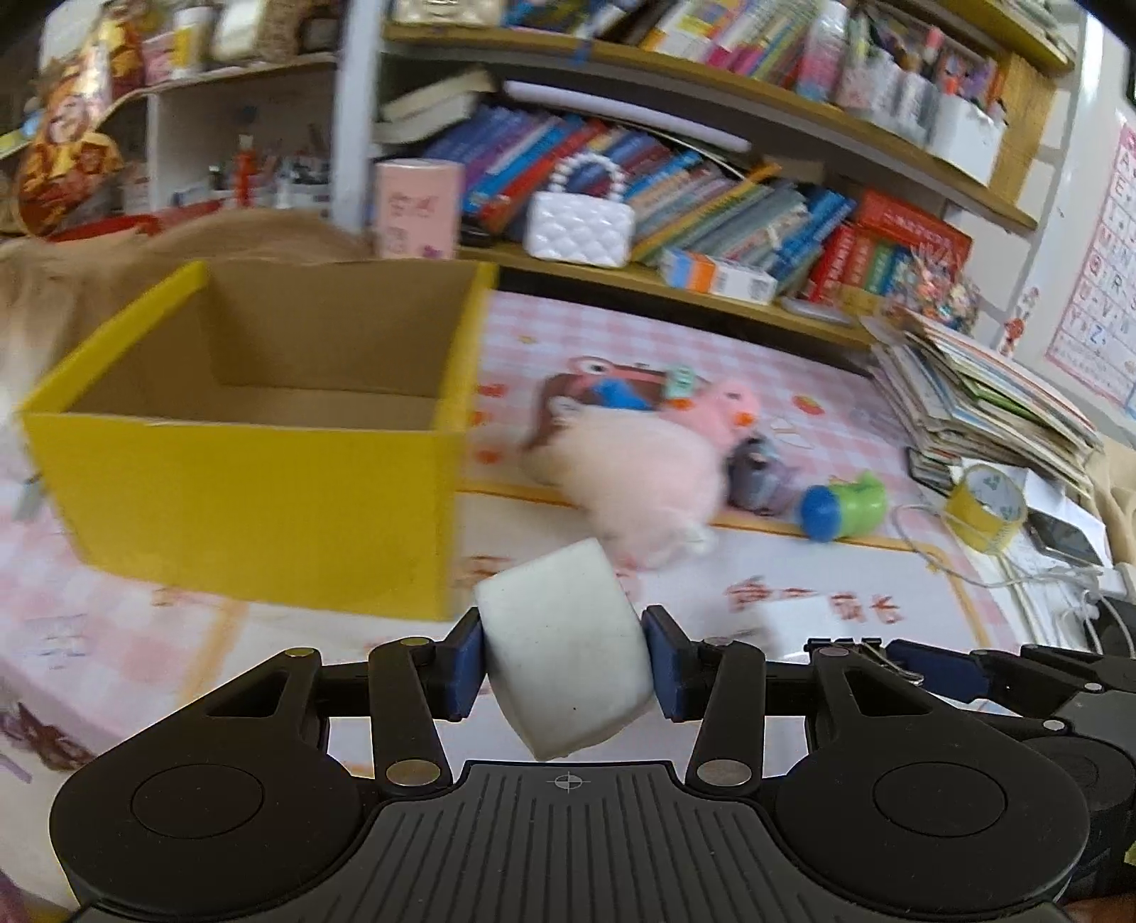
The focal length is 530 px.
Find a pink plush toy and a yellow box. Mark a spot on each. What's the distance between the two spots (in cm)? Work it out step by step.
Pink plush toy: pixel (648, 482), depth ≈ 28.4 cm
Yellow box: pixel (262, 427), depth ≈ 17.8 cm
Gap across the image ≈ 16.1 cm
Depth gap = 28.4 − 17.8 = 10.6 cm
Distance = √(gap across the image² + depth gap²) = √(16.1² + 10.6²) = 19.3 cm
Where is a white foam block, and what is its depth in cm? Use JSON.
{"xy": [569, 664], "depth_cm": 12.6}
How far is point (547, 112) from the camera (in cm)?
55.9
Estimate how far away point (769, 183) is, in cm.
60.9
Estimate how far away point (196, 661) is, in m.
0.211
